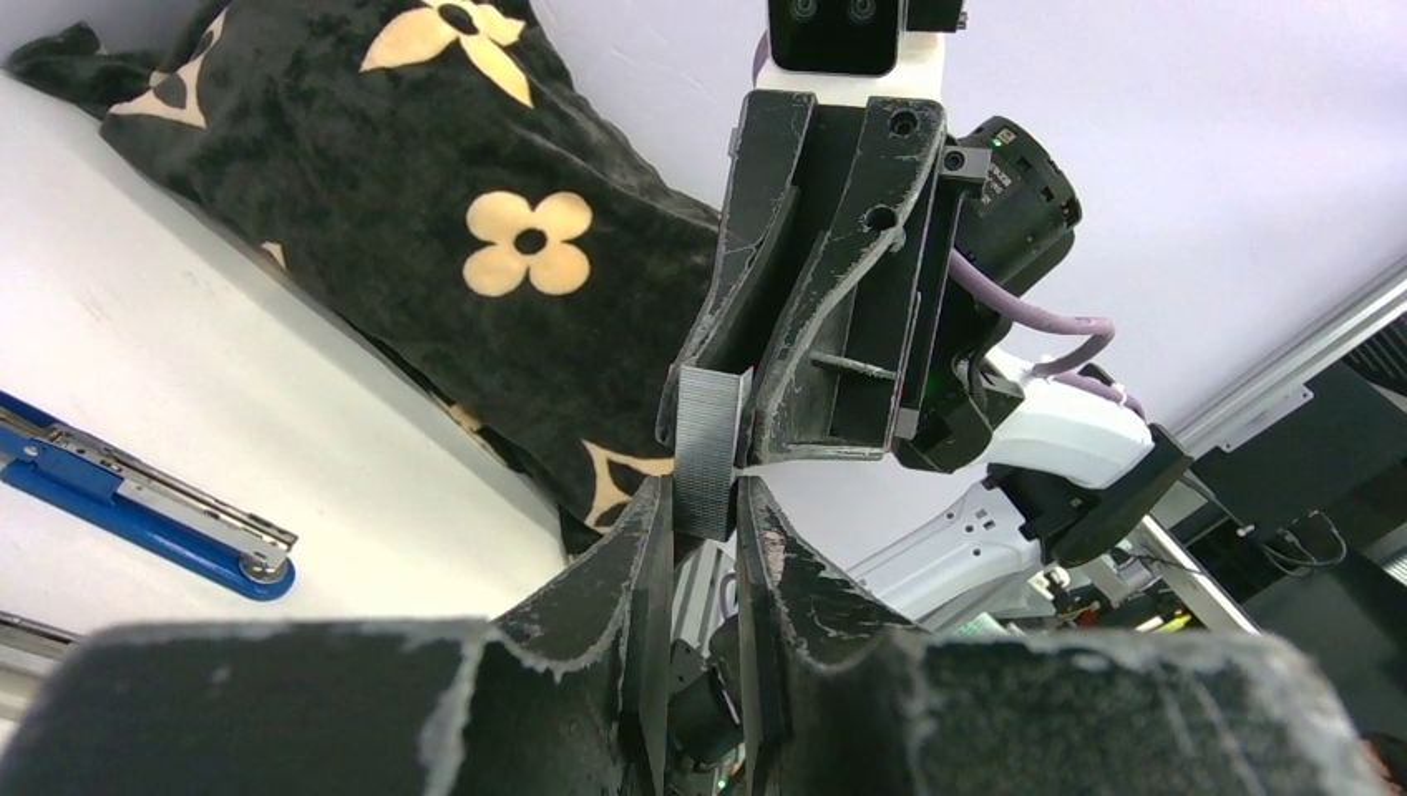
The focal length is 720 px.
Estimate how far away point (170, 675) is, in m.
0.033
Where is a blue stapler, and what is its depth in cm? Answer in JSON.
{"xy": [65, 468], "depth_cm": 38.3}
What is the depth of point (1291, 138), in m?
0.712
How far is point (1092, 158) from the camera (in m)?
0.738
